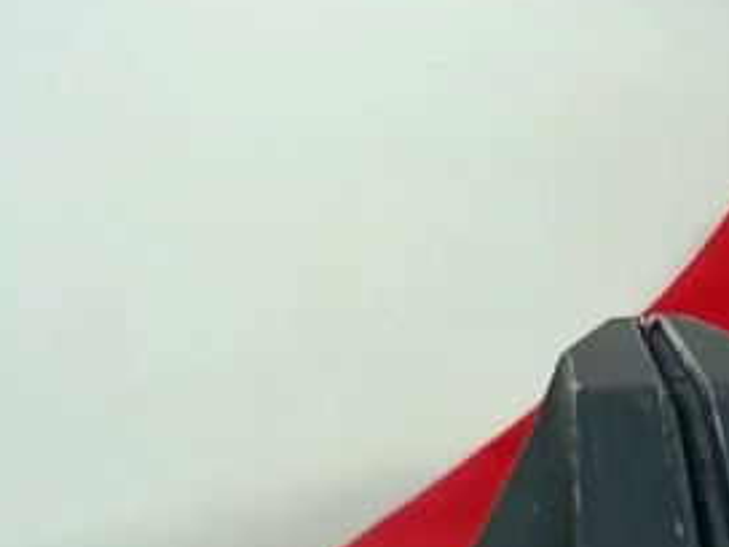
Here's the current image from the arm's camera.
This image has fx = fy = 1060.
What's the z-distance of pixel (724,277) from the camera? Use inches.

~6.7 in

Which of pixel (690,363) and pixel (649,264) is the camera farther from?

Pixel (649,264)

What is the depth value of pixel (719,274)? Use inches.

~6.7 in

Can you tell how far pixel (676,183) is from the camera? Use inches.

~7.9 in

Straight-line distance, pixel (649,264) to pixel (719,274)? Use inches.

~0.6 in

